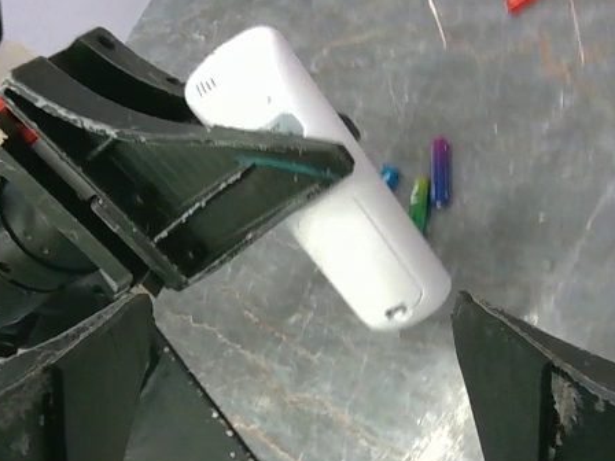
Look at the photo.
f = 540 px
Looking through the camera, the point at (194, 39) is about 53.6 cm away.
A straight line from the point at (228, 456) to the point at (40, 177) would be 23.4 cm long.
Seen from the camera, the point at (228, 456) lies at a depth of 35.3 cm.
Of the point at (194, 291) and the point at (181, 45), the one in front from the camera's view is the point at (194, 291).
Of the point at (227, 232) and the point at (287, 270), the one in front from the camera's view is the point at (227, 232).
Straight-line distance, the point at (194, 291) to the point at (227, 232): 22.3 cm.
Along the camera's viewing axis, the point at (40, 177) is 19.9 cm out.
